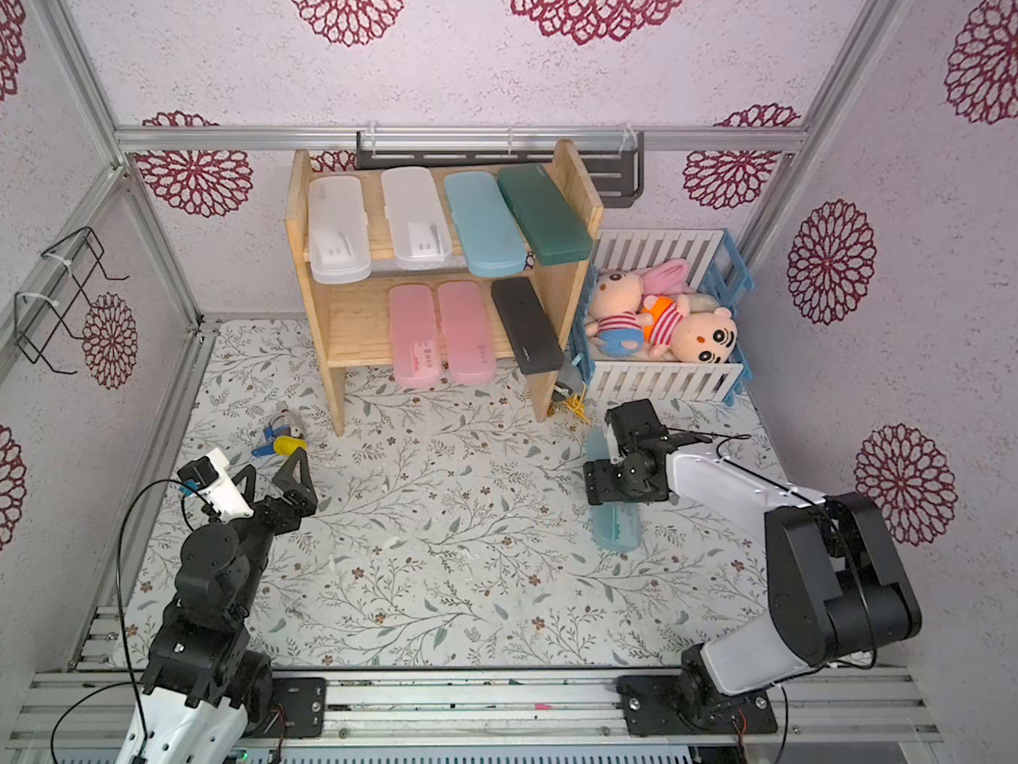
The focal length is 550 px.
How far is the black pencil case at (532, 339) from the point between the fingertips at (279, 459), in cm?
43.1
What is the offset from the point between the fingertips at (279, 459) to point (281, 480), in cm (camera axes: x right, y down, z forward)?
2.8, 0.8, -9.7
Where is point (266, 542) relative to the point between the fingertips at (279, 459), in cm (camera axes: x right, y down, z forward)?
1.0, 8.3, -9.7
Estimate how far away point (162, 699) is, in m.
0.53
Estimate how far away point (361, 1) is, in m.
0.81
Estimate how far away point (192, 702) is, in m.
0.53
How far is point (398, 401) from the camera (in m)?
1.09
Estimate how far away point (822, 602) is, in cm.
45.1
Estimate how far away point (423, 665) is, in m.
0.80
